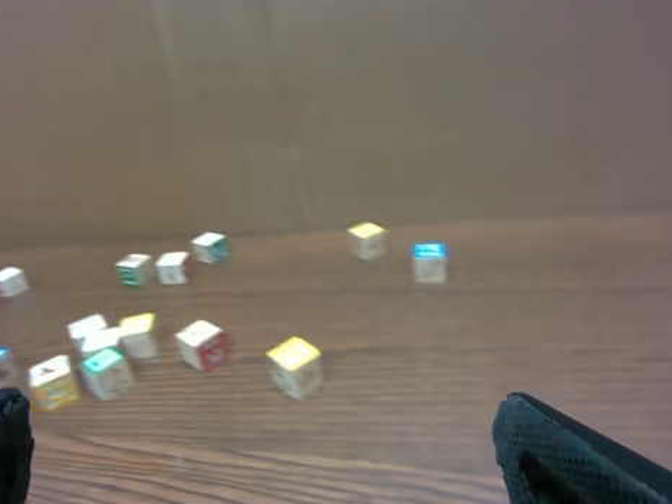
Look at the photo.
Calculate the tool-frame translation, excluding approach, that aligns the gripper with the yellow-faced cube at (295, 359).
1.5 cm to the right, then 15.6 cm down
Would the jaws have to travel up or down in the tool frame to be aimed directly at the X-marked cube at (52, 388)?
Down
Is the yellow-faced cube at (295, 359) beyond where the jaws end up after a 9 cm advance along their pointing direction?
Yes
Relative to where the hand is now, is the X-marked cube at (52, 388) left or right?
Left
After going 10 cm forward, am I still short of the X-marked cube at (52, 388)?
Yes
